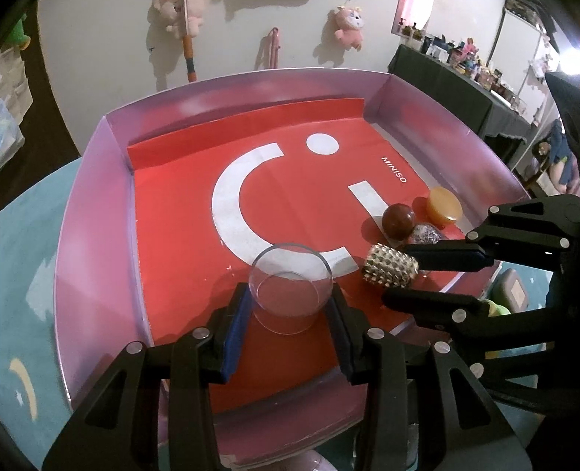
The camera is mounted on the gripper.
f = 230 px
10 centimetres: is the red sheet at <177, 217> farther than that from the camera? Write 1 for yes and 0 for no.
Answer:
1
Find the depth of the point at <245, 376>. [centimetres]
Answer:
~10.1 centimetres
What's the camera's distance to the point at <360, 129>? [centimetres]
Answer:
~22.6 centimetres
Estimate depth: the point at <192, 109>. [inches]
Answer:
~6.3 inches
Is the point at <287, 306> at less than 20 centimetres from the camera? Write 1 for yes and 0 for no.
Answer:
1
